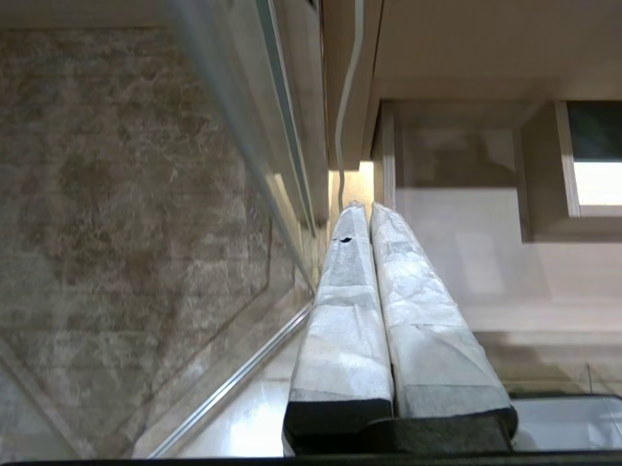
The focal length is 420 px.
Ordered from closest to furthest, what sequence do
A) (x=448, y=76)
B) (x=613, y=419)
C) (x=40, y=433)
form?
(x=448, y=76), (x=613, y=419), (x=40, y=433)

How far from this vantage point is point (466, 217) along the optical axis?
0.655m

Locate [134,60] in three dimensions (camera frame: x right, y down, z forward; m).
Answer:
(-0.399, -0.389, 0.967)

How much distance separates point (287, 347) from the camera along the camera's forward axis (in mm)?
820

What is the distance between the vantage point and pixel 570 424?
583mm

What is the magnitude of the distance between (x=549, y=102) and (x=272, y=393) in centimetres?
66.9

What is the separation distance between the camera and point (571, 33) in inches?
16.39

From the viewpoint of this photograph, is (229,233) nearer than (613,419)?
No

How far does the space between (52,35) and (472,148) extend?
0.955m

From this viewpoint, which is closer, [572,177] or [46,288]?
[572,177]

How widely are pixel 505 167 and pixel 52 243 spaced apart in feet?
2.811

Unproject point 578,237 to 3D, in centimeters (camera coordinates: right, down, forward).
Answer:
(42.5, 0.8, 65.4)

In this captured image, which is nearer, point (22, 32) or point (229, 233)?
point (229, 233)

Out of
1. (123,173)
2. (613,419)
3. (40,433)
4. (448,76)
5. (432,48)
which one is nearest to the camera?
(432,48)

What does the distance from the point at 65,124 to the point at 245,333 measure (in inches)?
23.50

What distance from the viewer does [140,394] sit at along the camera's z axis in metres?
0.783

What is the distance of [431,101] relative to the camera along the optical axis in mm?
556

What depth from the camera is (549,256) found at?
2.126 ft

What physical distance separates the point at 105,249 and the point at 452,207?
0.665 m

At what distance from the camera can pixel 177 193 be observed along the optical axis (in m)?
0.890

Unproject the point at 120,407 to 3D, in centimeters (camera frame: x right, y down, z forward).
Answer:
(-35.0, 31.9, 77.9)

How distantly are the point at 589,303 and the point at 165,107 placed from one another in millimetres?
900

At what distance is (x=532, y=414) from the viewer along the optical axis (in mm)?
589
